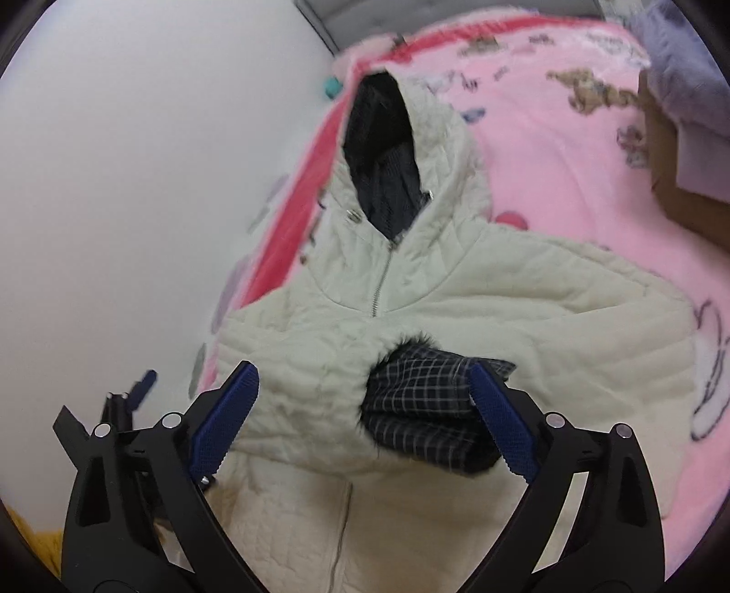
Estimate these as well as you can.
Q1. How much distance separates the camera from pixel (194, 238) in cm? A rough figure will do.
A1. 69

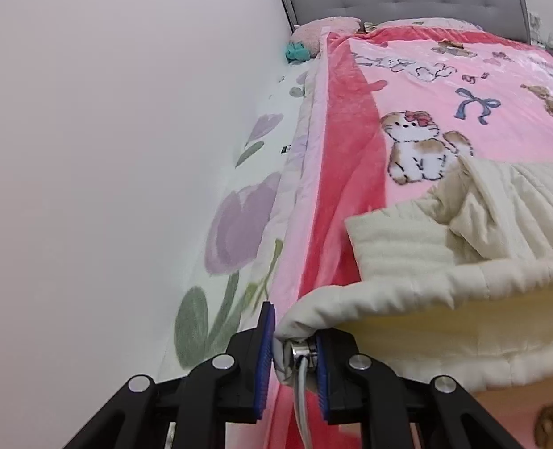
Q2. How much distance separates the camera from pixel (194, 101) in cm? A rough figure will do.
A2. 59

